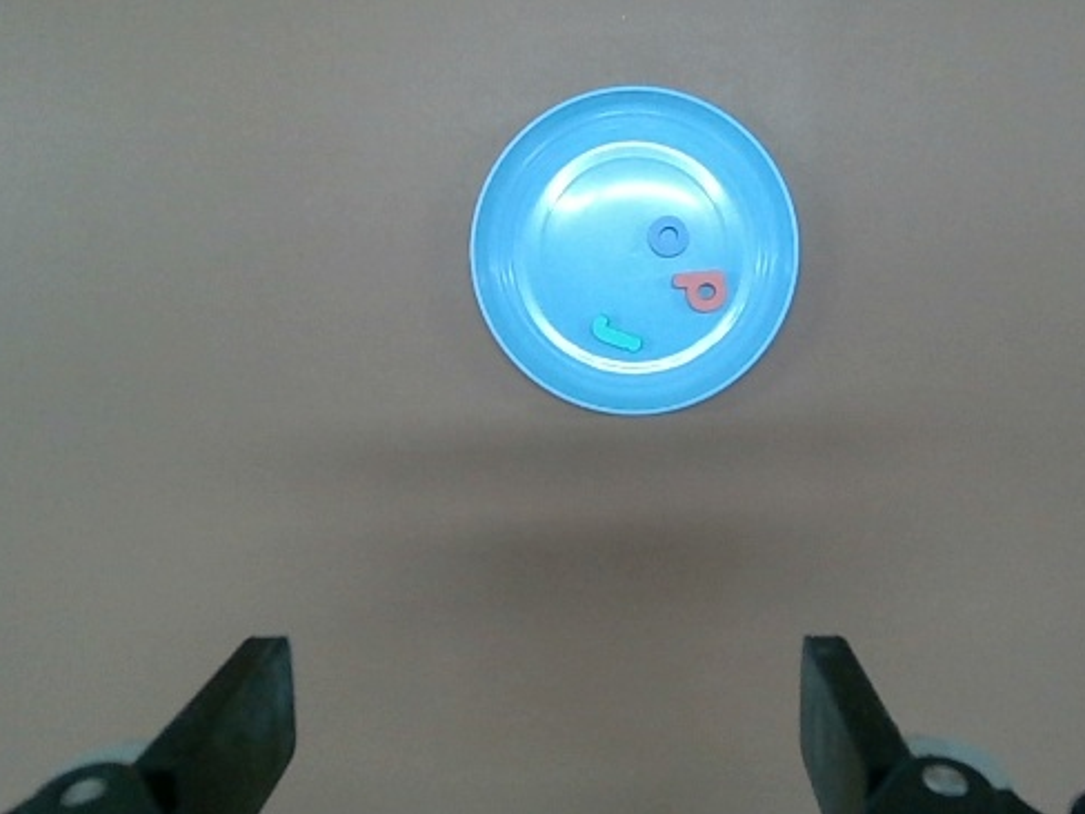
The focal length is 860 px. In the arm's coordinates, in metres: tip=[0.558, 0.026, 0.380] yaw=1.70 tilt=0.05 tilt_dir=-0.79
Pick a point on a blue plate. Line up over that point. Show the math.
Blue plate: at (534, 185)
Where the gripper would land: (611, 356)
Error right in the image ≈ -0.045 m
Error up in the image ≈ 0.107 m
Image right, in the arm's axes = (cos(yaw), sin(yaw)) = (cos(1.70), sin(1.70)) = (-0.129, 0.992)
Image up, in the arm's axes = (-sin(yaw), cos(yaw)) = (-0.992, -0.129)
Move = error right · image right + error up · image up = -0.045 · (-0.129, 0.992) + 0.107 · (-0.992, -0.129) = (-0.100, -0.058) m
New position = tip + move = (0.558, 0.026) + (-0.100, -0.058) = (0.458, -0.032) m
Distance to move = √((-0.100)² + (-0.058)²) = 0.116 m
Lined up before moving (within 0.02 m)? 0.116 ≥ 0.02, so no
